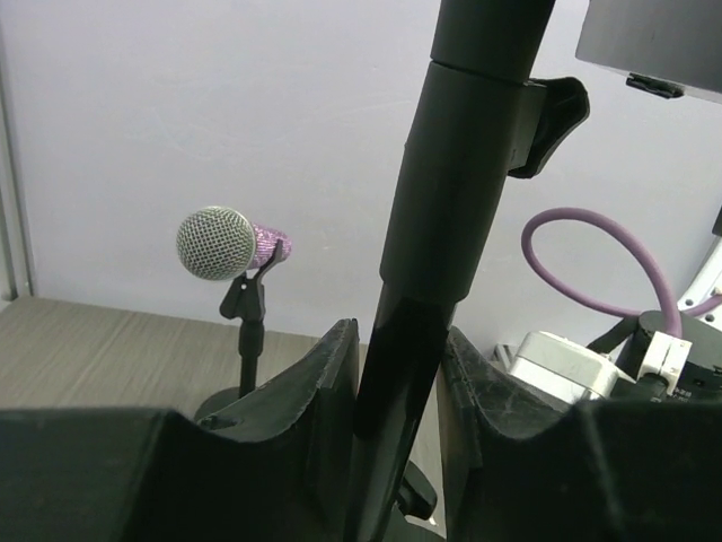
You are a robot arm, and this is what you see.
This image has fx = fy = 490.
Give me the range from the camera to the spot at pixel (500,239). In inches, please.
about 27.2 in
Give me the range from the camera to the spot at pixel (662,45). In inches, please.
about 3.4 in
Give me the range from the camera to the spot at pixel (142,212). In inches, please.
about 26.6 in
Give me the range from the camera to the spot at pixel (582,312). In inches, please.
about 29.4 in
Give me the range from the camera to the spot at pixel (298,440). In inches, please.
about 2.5 in
